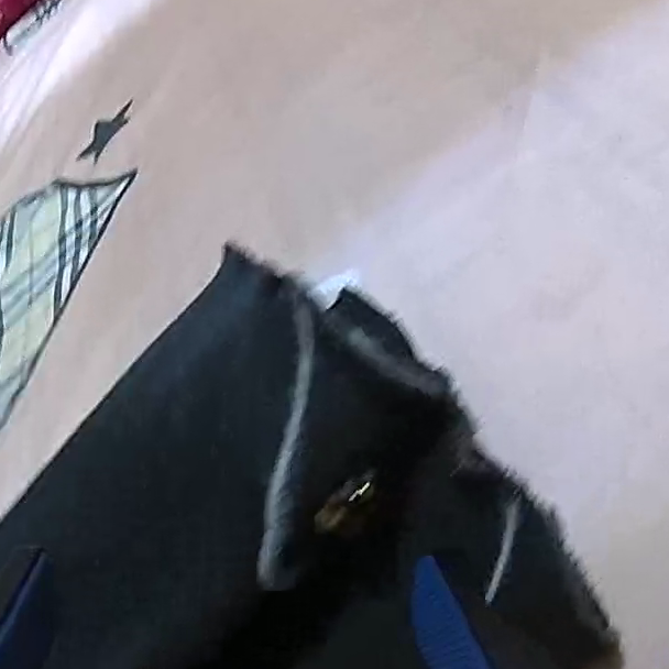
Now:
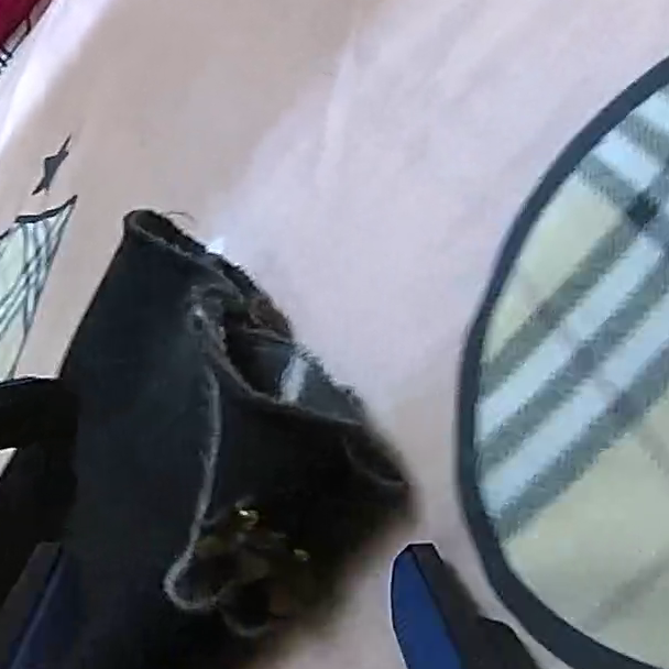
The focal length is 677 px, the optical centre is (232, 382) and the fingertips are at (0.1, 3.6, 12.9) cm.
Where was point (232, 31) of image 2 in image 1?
[367, 25]
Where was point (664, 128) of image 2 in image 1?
out of view
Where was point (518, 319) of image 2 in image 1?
out of view
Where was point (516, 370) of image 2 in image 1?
out of view
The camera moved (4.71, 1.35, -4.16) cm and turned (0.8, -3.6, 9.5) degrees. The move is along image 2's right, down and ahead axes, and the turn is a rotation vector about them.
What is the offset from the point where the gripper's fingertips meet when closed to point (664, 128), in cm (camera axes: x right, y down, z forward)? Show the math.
Match in image 1: out of view, so can't triangulate
Depth ≈ 11.1 cm
Right of the camera ≈ 8.9 cm
Down from the camera ≈ -5.2 cm
From the fingertips = (right, down, depth) - fingertips = (8.9, -5.2, 11.1) - (0.1, 3.6, 12.9) = (8.8, -8.8, -1.8) cm
Between the fingers? no
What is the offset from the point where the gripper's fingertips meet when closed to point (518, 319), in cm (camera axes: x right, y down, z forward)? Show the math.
Match in image 1: out of view, so can't triangulate
Depth ≈ 13.0 cm
Right of the camera ≈ 5.9 cm
Down from the camera ≈ -1.3 cm
From the fingertips = (right, down, depth) - fingertips = (5.9, -1.3, 13.0) - (0.1, 3.6, 12.9) = (5.8, -4.9, 0.1) cm
Between the fingers? no
